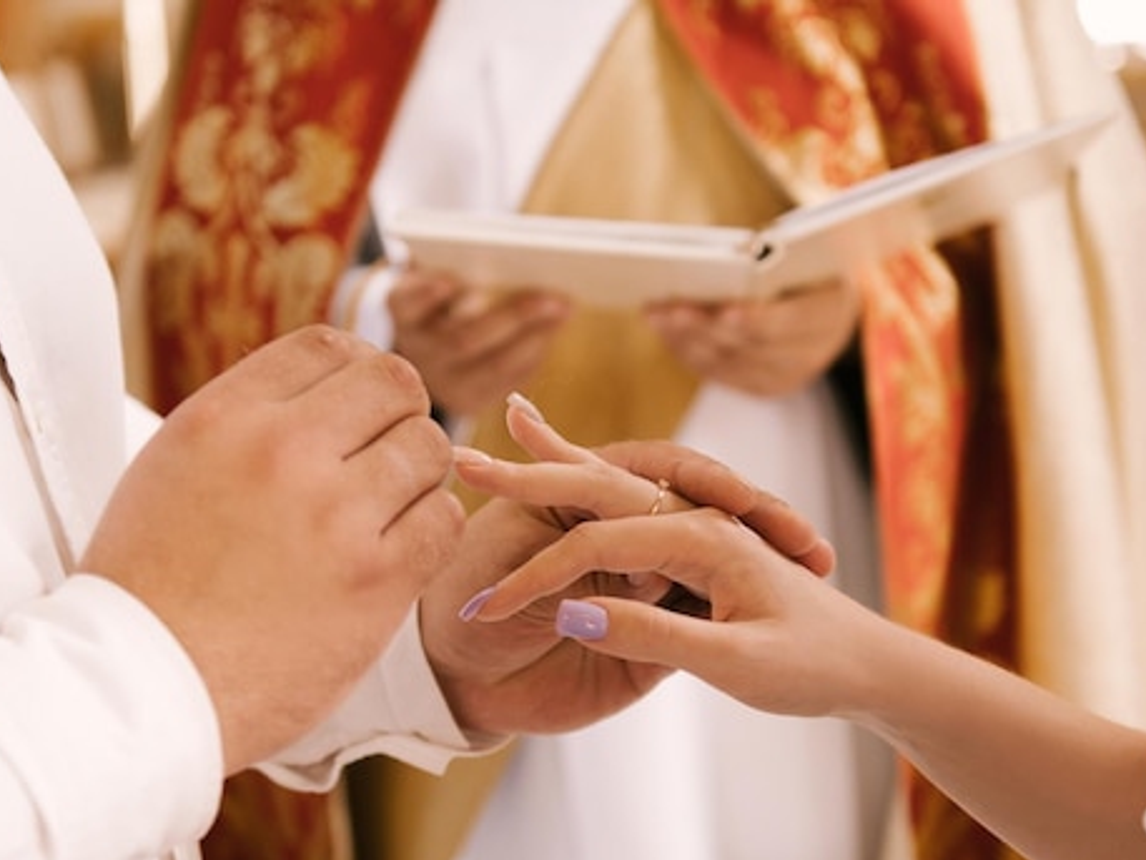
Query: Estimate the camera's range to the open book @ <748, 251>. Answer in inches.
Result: The depth is 47.9 in.
